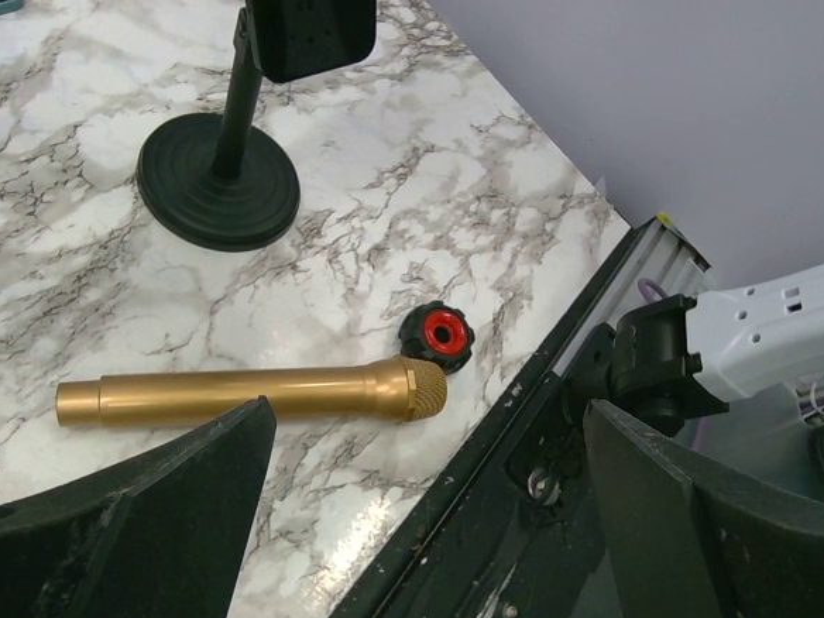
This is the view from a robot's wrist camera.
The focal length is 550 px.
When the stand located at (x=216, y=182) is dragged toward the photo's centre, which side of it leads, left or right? right
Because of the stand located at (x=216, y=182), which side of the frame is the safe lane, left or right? right
